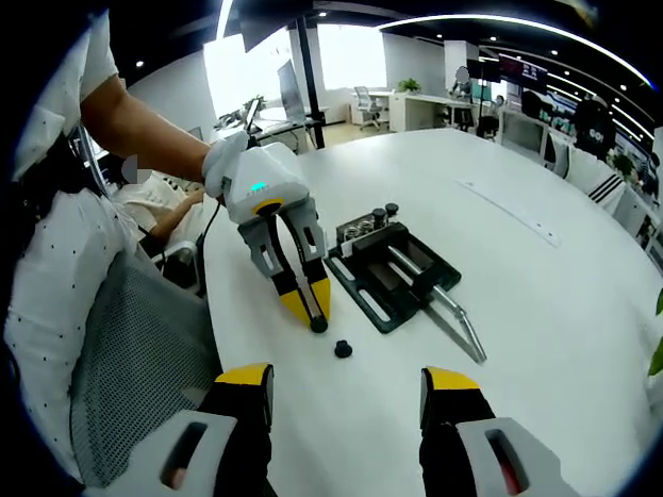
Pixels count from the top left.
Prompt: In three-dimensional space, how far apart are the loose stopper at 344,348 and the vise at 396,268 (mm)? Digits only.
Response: 120

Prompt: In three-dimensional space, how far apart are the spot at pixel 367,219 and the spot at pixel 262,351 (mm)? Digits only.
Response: 227

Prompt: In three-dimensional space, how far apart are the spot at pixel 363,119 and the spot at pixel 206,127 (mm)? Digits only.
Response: 2972

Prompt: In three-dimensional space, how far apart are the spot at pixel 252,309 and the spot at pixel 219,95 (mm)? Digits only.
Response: 4511

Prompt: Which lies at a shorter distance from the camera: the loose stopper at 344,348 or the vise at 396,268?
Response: loose stopper

